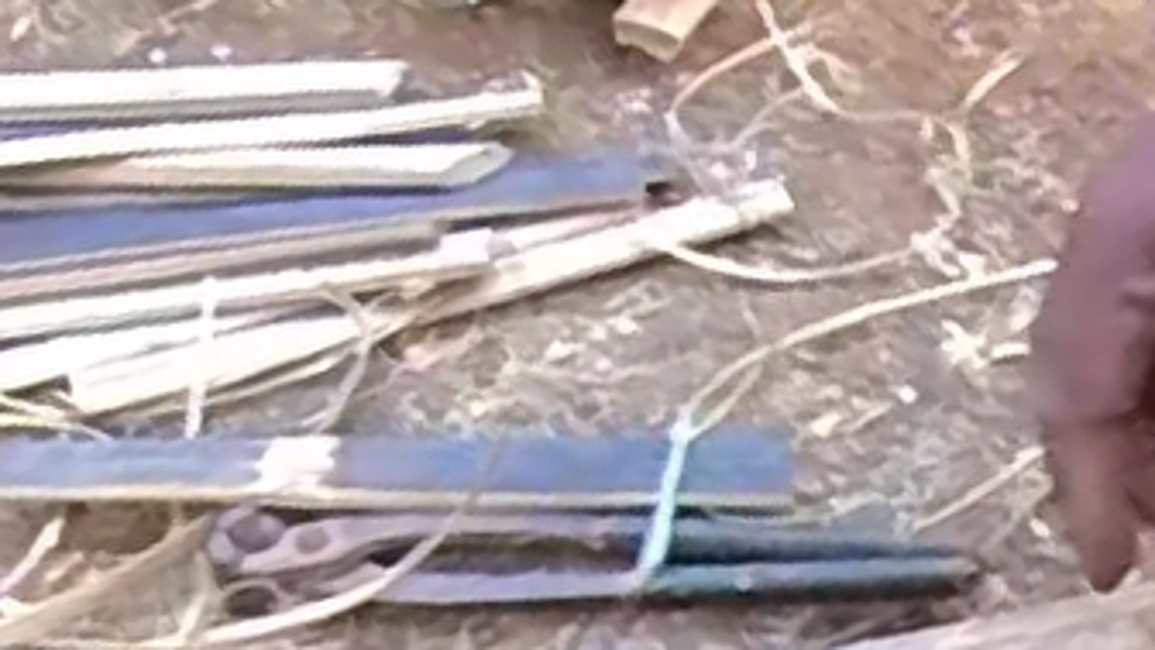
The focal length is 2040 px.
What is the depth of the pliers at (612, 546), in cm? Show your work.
Edges: (210, 556), (972, 556)
Actual size across the line of sight ≈ 21.8 cm
Size in pixels = 972 − 210 = 762 px
Distance = focal length × actual size / size in pixels = 2040 × 21.8 / 762 = 58.4 cm
